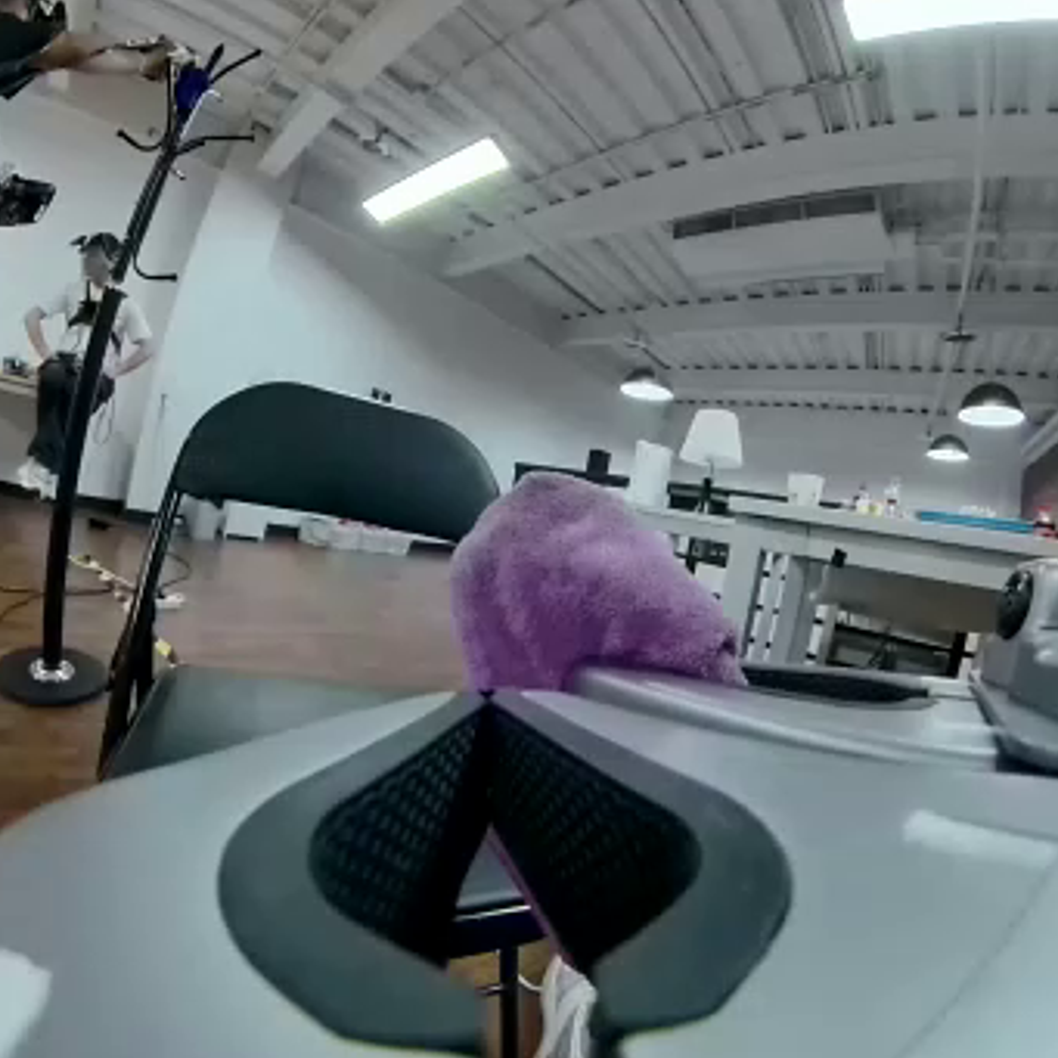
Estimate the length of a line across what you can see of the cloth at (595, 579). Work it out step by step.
True size ~ 7.2 cm
Endpoints: (450, 585), (688, 576)
Size in pixels = sqrt((688 - 450)**2 + (585 - 576)**2) = 238 px
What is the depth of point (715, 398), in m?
5.136
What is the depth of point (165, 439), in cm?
275.0
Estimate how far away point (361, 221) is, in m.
3.573
